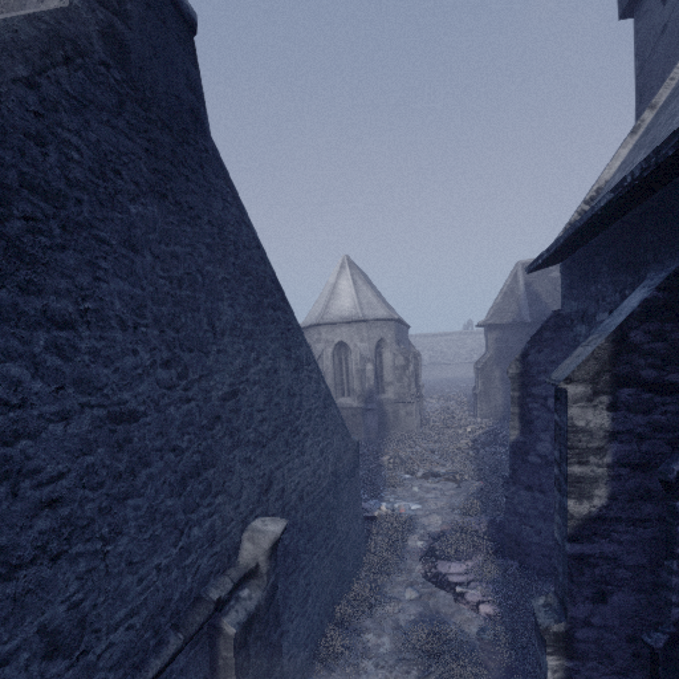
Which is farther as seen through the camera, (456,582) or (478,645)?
(456,582)

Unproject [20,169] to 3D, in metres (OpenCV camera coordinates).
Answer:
(-2.08, -1.10, 3.00)

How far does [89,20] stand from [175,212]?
1.60 metres

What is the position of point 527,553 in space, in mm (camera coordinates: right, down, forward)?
(4361, 4981, 9253)

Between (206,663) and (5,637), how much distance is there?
9.09 ft

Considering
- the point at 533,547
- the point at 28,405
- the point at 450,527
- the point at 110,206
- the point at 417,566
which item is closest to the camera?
the point at 28,405

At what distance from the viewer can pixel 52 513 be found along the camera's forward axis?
2.90 metres

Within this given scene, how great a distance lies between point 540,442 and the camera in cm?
902

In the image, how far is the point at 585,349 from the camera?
4809 mm

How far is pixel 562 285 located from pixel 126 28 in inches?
327

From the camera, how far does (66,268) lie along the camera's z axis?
328 cm

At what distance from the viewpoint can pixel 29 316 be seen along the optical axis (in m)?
2.93

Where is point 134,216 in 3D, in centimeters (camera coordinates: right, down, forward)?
(-187, -111, 411)

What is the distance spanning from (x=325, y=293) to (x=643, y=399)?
80.1 ft

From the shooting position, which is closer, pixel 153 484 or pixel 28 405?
pixel 28 405

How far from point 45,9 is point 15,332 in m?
2.49

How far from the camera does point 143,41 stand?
4.48 metres

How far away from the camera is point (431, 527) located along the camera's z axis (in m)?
12.6

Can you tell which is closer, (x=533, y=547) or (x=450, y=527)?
(x=533, y=547)

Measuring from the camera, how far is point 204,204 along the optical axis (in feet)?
17.4

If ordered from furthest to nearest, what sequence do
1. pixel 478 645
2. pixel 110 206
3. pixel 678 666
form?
pixel 478 645
pixel 678 666
pixel 110 206

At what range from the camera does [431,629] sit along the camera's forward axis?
25.7 ft

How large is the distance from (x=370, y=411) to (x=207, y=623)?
800 inches
